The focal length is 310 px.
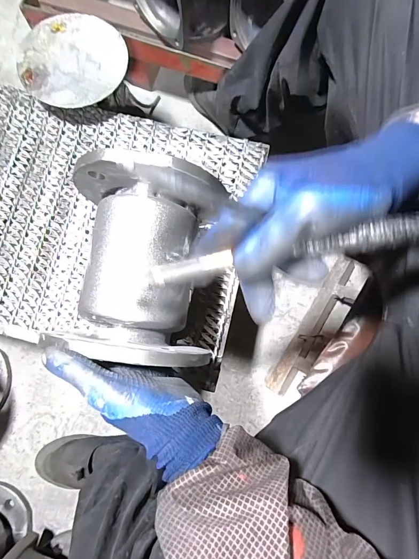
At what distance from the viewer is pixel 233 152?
50.1 centimetres

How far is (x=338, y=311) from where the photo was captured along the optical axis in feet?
2.118

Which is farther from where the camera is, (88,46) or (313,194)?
(88,46)

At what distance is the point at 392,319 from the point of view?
0.326 metres

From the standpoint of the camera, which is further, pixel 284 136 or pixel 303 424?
pixel 284 136

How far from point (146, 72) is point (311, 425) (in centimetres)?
74.6

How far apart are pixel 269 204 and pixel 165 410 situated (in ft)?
0.568

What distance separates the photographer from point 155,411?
23.8 centimetres

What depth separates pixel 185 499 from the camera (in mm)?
211

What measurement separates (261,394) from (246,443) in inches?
16.09

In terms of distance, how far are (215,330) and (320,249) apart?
262mm

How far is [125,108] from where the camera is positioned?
61.5cm

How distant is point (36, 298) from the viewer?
465 mm

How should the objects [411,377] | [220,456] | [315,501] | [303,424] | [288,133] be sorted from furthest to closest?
[288,133], [303,424], [411,377], [315,501], [220,456]

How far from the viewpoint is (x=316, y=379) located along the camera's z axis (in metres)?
0.410

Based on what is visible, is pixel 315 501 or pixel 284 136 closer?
pixel 315 501

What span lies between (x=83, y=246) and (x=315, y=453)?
0.409m

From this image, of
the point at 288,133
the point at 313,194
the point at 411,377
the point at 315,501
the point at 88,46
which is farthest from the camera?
the point at 288,133

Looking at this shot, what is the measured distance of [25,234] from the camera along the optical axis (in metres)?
0.482

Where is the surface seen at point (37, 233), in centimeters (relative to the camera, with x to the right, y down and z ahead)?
(-26.8, -7.2, 48.4)

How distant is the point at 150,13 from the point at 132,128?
0.293m

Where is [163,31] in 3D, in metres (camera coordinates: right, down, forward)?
(-0.091, -0.487, 0.610)

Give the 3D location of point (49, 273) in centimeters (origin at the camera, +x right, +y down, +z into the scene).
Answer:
(-24.3, -0.9, 47.3)
